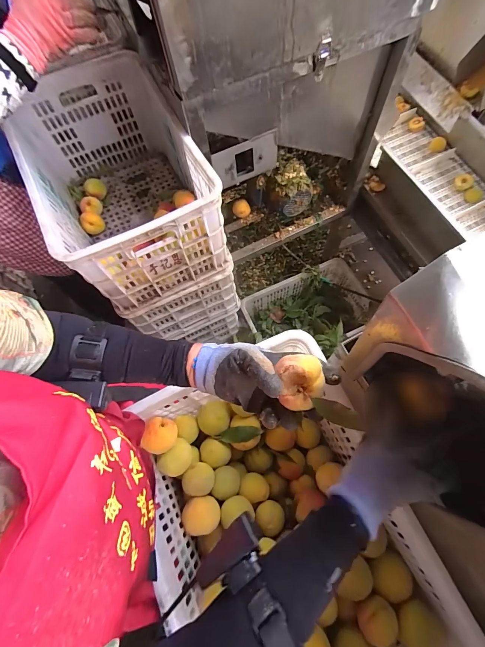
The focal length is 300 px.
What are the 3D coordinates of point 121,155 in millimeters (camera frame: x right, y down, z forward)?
(-377, -525, 976)

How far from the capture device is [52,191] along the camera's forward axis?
72.8 cm

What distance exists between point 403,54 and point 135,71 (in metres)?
0.68

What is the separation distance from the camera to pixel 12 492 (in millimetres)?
196

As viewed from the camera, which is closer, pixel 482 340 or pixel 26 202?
pixel 482 340

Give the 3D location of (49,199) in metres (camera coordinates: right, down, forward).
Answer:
(-0.413, -0.265, 0.677)

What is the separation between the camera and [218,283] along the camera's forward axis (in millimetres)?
897

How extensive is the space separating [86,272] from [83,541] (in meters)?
0.52

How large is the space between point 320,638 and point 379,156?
1.39 metres

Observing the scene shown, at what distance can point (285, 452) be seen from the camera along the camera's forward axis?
2.003 feet

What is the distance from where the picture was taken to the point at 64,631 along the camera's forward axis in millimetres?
187

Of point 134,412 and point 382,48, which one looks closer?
point 134,412

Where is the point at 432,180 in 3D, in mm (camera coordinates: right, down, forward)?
(796, -591, 1210)

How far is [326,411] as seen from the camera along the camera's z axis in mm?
318

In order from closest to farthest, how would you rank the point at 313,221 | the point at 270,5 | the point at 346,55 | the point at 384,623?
1. the point at 384,623
2. the point at 270,5
3. the point at 346,55
4. the point at 313,221

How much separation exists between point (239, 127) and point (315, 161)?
26.69 inches

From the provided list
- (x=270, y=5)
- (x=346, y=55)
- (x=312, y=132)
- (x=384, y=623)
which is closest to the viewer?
(x=384, y=623)

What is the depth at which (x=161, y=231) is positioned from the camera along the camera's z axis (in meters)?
0.62

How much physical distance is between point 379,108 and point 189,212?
2.312 ft

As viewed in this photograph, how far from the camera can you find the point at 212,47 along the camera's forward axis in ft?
1.83

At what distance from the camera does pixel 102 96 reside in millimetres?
832

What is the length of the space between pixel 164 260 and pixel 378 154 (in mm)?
968

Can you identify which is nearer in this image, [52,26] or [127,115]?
[52,26]
